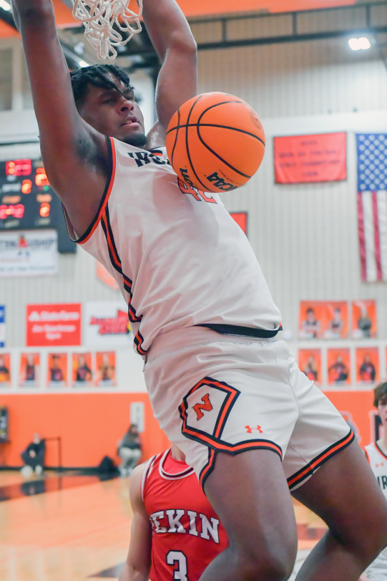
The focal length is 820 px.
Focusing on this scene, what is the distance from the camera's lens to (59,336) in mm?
16332

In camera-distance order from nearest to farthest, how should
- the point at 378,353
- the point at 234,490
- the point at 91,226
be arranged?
the point at 234,490 → the point at 91,226 → the point at 378,353

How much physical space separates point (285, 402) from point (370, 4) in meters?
14.5

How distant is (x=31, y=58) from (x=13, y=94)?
15134mm

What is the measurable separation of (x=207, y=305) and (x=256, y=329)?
0.16 m

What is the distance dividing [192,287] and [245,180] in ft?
1.13

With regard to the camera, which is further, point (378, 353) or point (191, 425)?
point (378, 353)

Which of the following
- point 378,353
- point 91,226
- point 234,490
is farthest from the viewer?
point 378,353

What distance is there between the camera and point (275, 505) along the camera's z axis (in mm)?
2037

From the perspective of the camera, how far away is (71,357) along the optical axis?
16274 mm

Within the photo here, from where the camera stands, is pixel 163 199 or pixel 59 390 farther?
pixel 59 390

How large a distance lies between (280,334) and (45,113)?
37.1 inches

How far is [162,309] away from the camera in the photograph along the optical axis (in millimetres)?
2349

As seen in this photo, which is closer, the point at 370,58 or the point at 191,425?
the point at 191,425

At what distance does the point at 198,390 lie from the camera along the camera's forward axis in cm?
224

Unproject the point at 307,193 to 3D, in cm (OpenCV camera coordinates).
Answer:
(214, -183, 1547)

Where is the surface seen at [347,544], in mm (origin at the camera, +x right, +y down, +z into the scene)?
(430, 710, 2343)

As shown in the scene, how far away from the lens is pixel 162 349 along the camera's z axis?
236 centimetres

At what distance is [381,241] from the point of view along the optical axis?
48.7 ft

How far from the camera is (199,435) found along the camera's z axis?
7.14ft

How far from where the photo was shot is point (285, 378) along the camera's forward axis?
7.64ft

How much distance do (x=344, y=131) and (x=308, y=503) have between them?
44.8ft

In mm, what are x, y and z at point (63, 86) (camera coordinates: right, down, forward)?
(-371, -581, 2318)
